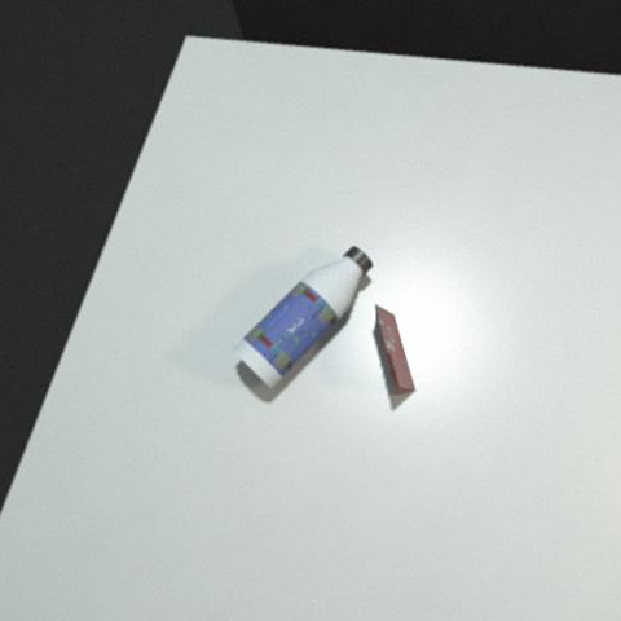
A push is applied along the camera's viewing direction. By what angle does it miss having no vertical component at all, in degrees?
70
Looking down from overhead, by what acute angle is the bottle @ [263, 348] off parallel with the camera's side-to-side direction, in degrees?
46
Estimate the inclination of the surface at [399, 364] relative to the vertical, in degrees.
23
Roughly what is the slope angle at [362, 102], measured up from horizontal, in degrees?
0
